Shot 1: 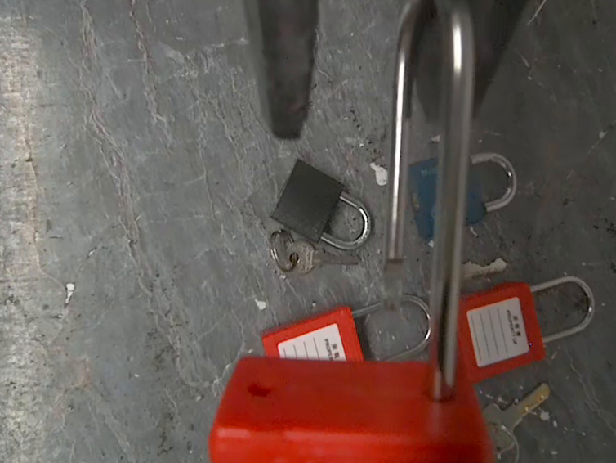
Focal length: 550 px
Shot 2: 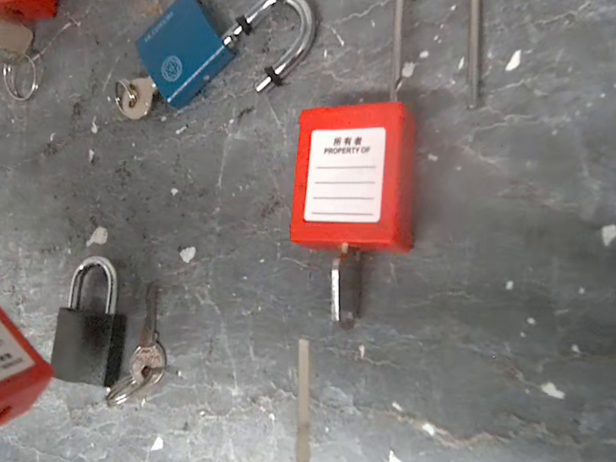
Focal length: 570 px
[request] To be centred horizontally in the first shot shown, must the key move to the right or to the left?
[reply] Left.
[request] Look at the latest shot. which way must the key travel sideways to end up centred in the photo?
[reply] Right.
